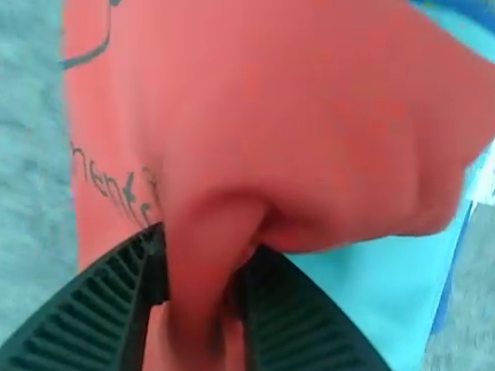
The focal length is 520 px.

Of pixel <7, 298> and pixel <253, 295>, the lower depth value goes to pixel <253, 295>.
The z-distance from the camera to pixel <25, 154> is 258 mm.
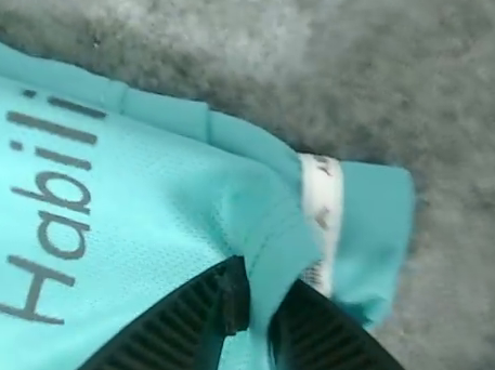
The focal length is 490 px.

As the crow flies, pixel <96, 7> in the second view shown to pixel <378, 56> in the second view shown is 69 mm.
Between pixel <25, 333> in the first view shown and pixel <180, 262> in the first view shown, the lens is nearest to pixel <25, 333> in the first view shown.
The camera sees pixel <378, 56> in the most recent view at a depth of 118 mm.
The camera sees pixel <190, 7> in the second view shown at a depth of 119 mm.
